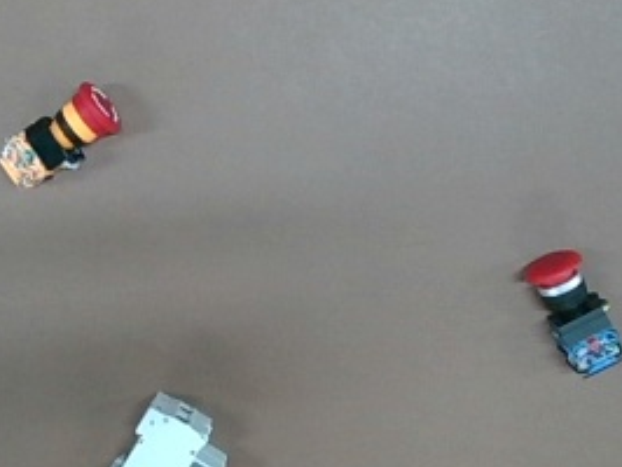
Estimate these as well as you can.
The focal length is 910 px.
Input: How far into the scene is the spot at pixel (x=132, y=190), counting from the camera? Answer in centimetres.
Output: Somewhere near 60.4cm.
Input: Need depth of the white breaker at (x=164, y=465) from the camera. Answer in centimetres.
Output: 59.6cm from the camera.
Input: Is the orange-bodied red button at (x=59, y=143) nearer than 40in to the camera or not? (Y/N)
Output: Y
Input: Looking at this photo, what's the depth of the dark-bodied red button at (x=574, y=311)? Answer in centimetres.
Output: Its depth is about 59.2cm.
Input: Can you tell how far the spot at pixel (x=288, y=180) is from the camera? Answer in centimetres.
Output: Its depth is about 60.2cm.
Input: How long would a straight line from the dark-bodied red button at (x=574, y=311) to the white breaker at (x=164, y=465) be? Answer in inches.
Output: Somewhere around 11.2in.
